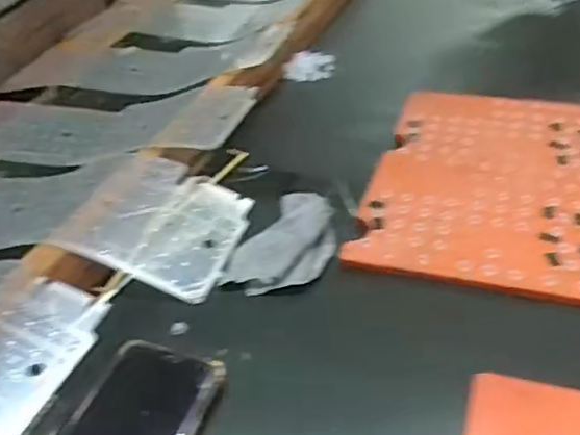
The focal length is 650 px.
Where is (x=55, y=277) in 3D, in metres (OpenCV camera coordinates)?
(-0.173, 0.044, 0.482)

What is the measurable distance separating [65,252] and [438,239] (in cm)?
29.1

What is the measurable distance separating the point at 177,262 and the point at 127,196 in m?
0.075

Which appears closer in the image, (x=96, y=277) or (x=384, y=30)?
(x=96, y=277)

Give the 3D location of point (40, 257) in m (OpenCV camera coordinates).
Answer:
(-0.190, 0.030, 0.496)

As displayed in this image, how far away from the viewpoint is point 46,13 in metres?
0.908

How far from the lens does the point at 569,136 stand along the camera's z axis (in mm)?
606

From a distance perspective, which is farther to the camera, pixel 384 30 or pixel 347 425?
pixel 384 30

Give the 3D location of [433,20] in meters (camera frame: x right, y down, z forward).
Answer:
(0.192, -0.264, 0.866)

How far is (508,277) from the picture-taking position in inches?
18.75

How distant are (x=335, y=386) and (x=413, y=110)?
1.005 ft

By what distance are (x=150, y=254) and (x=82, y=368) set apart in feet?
0.360

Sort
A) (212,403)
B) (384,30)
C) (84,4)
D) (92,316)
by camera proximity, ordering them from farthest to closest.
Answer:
1. (84,4)
2. (384,30)
3. (92,316)
4. (212,403)

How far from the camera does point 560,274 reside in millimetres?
472

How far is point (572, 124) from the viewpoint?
0.628m

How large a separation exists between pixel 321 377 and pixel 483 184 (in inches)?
8.61

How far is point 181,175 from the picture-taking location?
583 millimetres

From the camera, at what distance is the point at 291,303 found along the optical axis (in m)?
0.503

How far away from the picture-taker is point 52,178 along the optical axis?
24.41 inches

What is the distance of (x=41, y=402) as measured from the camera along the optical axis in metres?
0.416

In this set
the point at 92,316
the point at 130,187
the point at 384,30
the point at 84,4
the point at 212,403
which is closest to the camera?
the point at 212,403

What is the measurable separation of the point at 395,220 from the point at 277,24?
36.7 centimetres

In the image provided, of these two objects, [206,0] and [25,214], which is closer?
[25,214]
